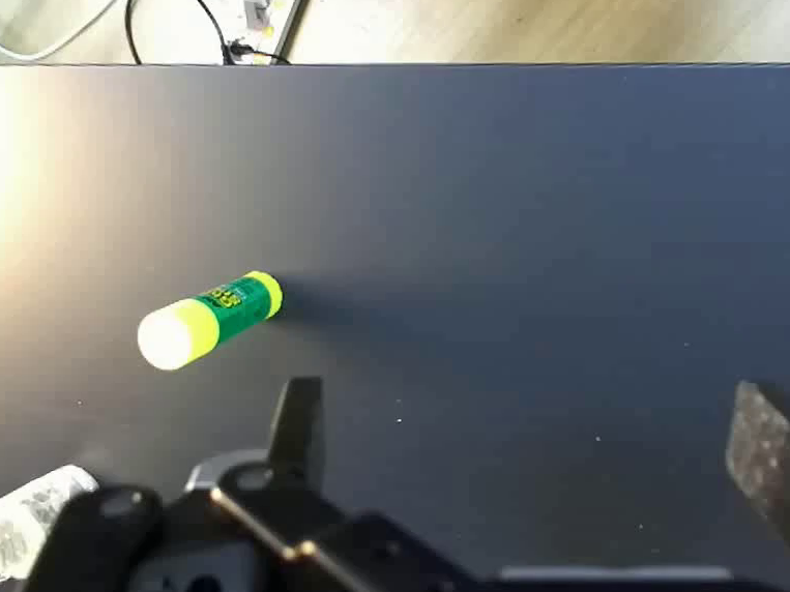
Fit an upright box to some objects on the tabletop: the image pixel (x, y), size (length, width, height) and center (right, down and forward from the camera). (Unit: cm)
- green glue stick: [171, 337]; [3.1, 3.0, 11.5]; [-10.1, 0.9, 43.2] cm

